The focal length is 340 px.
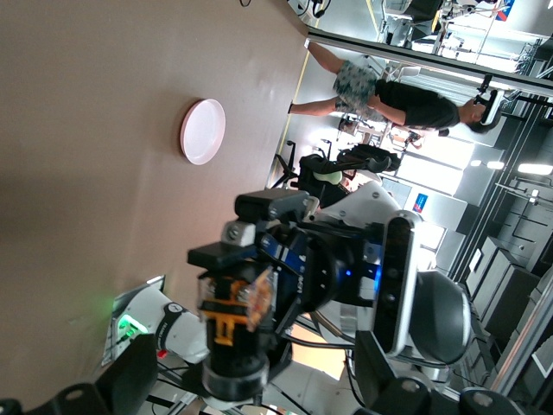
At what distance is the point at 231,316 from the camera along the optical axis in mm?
208

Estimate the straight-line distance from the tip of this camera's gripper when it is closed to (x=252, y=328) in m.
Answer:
0.049

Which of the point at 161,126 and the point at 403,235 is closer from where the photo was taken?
the point at 403,235

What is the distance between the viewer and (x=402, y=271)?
25.3 cm

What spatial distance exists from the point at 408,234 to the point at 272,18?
1051 millimetres

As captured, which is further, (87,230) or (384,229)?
(87,230)

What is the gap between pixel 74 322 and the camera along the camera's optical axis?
77.3cm

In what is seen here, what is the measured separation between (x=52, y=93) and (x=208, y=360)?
0.537 metres

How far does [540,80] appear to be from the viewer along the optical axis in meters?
1.078

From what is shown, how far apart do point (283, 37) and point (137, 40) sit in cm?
67.5

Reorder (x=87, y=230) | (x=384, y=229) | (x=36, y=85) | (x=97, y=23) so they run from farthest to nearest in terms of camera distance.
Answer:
1. (x=87, y=230)
2. (x=97, y=23)
3. (x=36, y=85)
4. (x=384, y=229)

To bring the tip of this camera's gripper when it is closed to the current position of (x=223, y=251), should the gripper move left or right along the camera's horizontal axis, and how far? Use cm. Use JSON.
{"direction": "left", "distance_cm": 2.5}

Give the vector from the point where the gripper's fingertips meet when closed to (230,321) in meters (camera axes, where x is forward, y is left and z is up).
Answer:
(0.045, 0.020, -0.007)

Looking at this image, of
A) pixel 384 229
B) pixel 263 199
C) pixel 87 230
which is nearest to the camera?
pixel 263 199

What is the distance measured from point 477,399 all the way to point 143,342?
0.400ft

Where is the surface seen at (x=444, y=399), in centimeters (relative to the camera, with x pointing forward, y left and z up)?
(10.4, -5.2, -5.9)

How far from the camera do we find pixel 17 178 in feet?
1.776

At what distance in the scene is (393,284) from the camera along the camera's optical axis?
256 mm

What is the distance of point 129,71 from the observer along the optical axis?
2.165 feet

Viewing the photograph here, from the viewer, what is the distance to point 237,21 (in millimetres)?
912

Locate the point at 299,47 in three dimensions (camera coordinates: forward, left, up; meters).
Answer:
(1.341, -0.081, 0.656)

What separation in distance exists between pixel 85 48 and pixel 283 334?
0.587 m

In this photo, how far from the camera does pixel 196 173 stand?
3.300 ft

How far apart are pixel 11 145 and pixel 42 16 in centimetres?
19.8

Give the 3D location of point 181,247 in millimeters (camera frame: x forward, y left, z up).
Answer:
(1088, 316, -119)

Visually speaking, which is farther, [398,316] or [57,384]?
[57,384]

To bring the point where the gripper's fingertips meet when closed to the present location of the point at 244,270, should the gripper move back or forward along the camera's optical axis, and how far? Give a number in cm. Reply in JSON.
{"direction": "forward", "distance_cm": 5.2}
